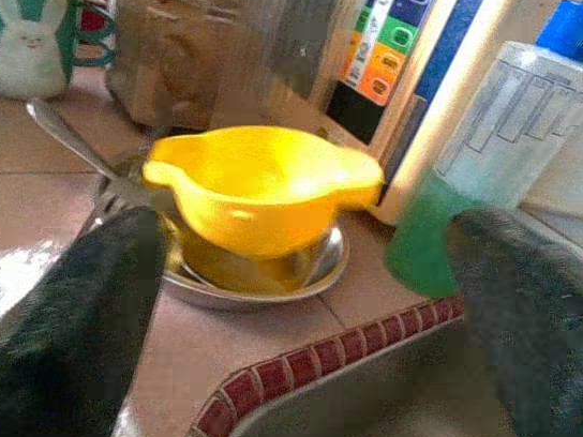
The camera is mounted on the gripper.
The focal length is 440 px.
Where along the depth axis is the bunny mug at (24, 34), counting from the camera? 12.6 inches
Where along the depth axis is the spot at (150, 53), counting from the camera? 13.3 inches
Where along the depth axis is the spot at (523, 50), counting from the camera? 9.8 inches
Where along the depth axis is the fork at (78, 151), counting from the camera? 9.8 inches
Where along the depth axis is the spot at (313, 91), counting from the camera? 14.2 inches
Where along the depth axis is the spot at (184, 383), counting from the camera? 7.7 inches
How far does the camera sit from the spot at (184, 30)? 13.0 inches
